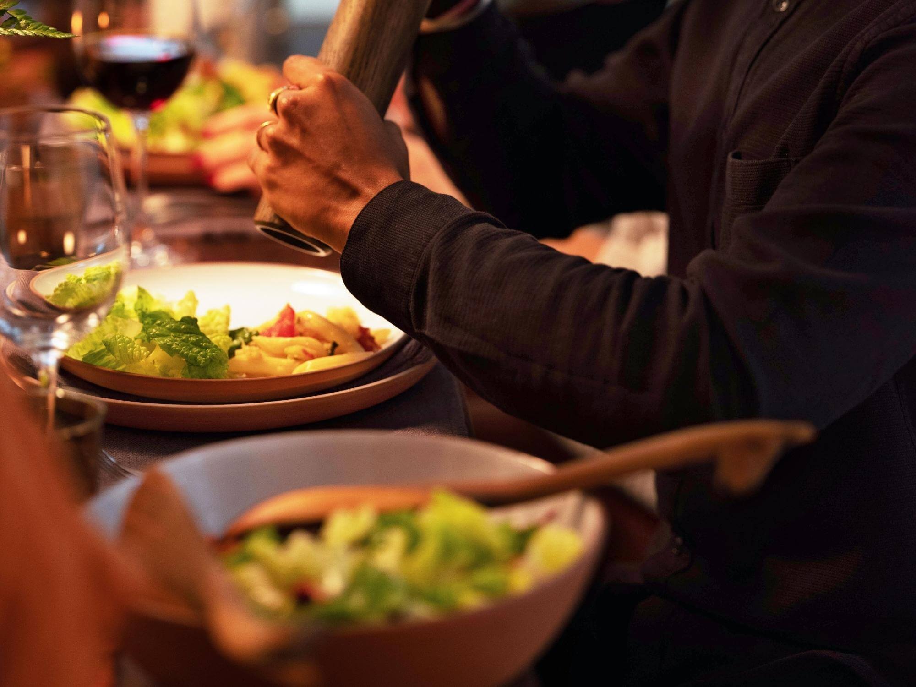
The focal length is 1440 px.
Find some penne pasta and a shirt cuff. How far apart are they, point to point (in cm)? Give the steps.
Penne pasta: at (330, 362), depth ≈ 94.0 cm
Shirt cuff: at (397, 245), depth ≈ 92.2 cm
Offset across the image ≈ 8.7 cm
Depth offset = 94.0 - 92.2 = 1.8 cm
Straight-line distance = sqrt(offset across the image^2 + depth offset^2) = sqrt(8.7^2 + 1.8^2) = 8.9 cm
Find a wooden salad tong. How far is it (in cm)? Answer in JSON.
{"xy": [656, 451], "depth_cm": 61.5}
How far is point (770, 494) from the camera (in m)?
1.01
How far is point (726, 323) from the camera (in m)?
0.89
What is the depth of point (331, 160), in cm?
96.0
